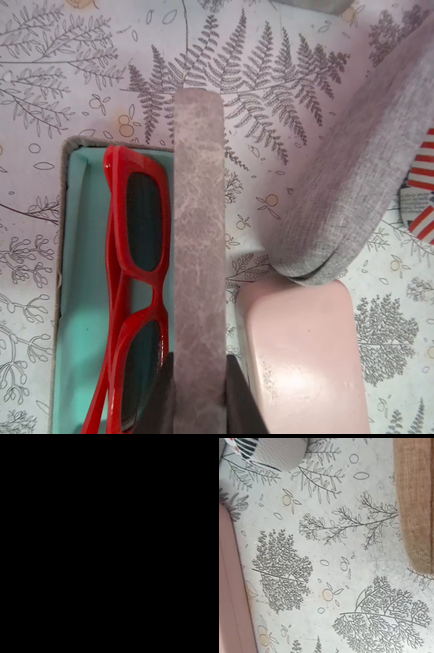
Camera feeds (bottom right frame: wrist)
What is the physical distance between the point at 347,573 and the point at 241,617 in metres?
0.102

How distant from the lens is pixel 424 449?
0.102m

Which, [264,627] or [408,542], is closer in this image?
[408,542]

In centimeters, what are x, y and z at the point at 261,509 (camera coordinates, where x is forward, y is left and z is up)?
(21.5, 4.3, 2.2)

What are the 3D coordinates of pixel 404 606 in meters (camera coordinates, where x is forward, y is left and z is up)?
(0.162, -0.051, -0.037)

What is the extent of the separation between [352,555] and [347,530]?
1.6cm

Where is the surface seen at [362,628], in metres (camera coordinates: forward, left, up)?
(0.179, -0.025, -0.054)

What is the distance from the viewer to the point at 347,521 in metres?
0.180

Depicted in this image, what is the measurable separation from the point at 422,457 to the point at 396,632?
0.107m

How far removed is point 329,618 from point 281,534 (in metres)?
0.067

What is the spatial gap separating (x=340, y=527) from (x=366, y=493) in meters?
0.028

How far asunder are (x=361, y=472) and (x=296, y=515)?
2.18 inches

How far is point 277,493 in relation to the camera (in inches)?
8.13

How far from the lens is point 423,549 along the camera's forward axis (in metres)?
0.107

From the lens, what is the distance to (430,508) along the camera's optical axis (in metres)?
0.102

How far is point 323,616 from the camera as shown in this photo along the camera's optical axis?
19.4 centimetres

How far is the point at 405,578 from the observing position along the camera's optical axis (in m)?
0.161

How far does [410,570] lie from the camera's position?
0.522 feet

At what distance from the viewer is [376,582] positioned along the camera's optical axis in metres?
0.172
